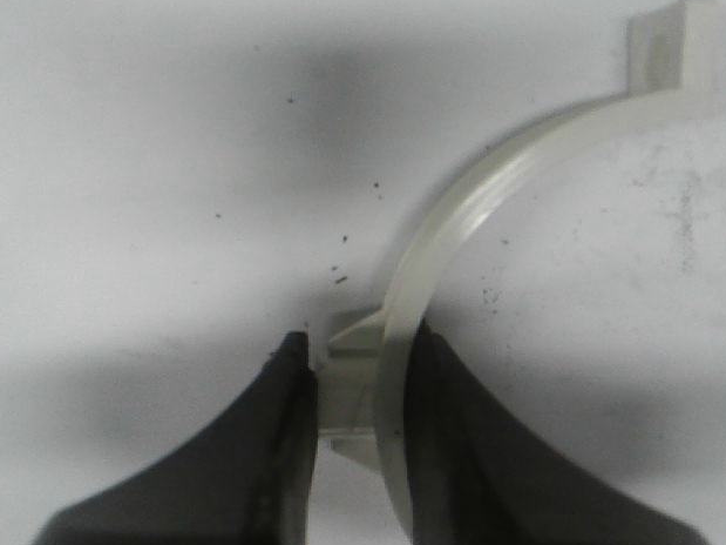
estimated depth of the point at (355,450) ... 13.0 centimeters
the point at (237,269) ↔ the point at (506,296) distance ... 6.1 centimeters
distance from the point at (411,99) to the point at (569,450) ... 8.9 centimeters
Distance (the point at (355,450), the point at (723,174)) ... 10.1 centimeters
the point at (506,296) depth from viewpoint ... 13.0 centimeters
